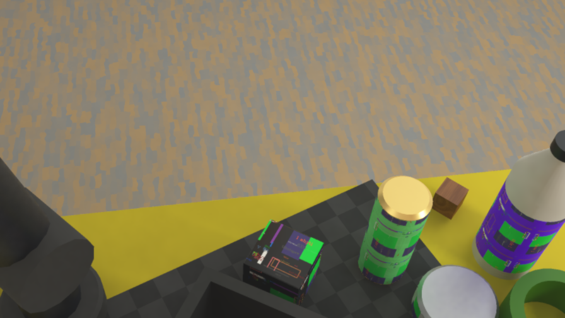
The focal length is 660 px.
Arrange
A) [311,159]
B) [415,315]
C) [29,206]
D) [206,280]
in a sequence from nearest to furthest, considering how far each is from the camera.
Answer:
[29,206]
[206,280]
[415,315]
[311,159]

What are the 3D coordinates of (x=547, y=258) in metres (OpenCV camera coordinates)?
(0.304, 0.114, 0.755)

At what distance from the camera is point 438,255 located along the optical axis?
0.75 metres

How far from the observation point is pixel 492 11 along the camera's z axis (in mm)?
2146

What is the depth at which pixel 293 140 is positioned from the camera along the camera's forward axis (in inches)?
68.71

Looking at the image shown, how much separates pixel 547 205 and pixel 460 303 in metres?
0.13

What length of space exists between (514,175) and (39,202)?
448 millimetres

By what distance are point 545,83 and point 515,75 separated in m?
0.09

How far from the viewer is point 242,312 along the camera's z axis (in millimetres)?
646

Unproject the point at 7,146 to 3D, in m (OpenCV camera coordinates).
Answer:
(-0.700, -0.031, 1.671)

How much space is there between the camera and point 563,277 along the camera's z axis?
68.2 centimetres

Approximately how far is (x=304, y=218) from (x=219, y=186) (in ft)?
2.92

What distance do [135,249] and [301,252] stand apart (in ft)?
0.63

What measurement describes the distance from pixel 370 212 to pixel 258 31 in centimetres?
132.5

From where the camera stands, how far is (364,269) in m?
0.71

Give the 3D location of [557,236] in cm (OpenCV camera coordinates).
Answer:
(32.5, 9.1, 77.5)

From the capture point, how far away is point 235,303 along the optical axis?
637 mm

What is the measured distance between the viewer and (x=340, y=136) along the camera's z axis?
1.76m

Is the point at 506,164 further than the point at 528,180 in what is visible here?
Yes

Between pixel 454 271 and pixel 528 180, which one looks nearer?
pixel 528 180

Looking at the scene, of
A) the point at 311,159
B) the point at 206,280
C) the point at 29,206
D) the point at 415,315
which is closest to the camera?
the point at 29,206

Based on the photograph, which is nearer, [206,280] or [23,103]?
[206,280]

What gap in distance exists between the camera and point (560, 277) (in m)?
0.68
